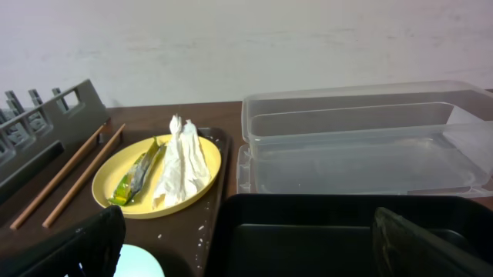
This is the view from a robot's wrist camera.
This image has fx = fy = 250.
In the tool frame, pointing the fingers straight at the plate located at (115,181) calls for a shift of 19.1 cm to the left and 14.0 cm down.
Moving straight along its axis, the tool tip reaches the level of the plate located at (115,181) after 23.4 cm.
